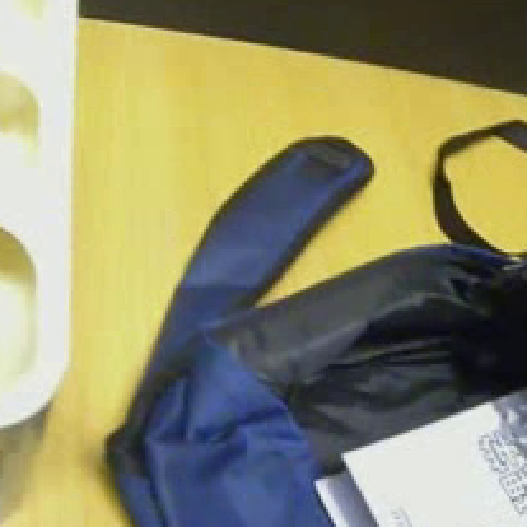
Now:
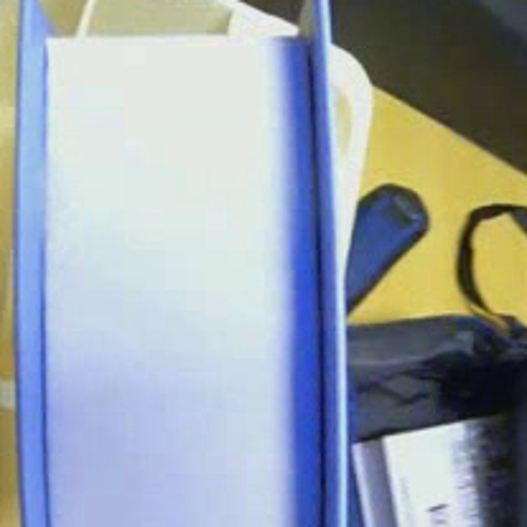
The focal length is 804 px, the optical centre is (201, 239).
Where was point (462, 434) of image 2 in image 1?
[494, 421]
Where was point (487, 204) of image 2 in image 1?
[463, 133]
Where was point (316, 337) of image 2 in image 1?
moved
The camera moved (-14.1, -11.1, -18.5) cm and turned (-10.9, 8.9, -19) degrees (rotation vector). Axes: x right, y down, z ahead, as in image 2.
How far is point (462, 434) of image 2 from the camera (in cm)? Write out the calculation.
Same point in image 1: (494, 421)
Lens distortion: too large to triangulate
Depth ≈ 58.6 cm
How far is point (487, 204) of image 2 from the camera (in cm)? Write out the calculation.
Same point in image 1: (463, 133)
Lens distortion: too large to triangulate
Depth ≈ 79.3 cm
